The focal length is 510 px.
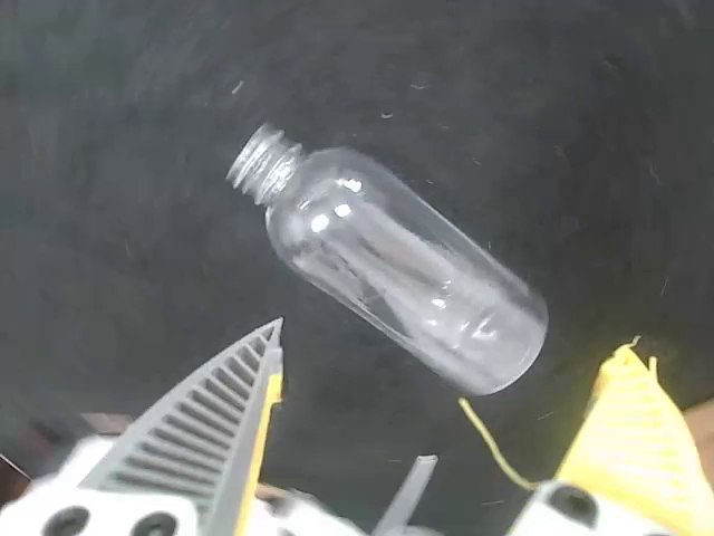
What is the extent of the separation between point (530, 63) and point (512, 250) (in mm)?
64

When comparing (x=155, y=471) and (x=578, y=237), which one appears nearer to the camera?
(x=155, y=471)

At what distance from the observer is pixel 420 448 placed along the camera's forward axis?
0.755ft

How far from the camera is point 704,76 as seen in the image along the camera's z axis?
0.160 metres

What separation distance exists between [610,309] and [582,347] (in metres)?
0.019

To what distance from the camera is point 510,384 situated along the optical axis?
0.213 metres

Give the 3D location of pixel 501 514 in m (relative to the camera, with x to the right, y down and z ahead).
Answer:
(0.077, 0.124, 0.251)

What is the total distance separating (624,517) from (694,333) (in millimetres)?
162

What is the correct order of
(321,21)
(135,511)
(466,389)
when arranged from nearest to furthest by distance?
(135,511) < (321,21) < (466,389)

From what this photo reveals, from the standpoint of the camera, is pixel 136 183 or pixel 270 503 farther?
pixel 270 503

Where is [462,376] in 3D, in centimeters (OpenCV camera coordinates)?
(4.8, 4.7, 20.9)

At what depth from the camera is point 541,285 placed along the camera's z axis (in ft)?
0.633

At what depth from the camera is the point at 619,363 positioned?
116 mm

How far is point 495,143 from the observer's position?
16.9 centimetres

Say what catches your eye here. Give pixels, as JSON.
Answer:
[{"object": "lone bottle", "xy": [391, 269]}]

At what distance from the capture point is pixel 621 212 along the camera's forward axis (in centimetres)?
18.0

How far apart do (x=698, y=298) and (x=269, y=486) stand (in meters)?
0.200

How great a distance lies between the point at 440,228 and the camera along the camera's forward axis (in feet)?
0.597
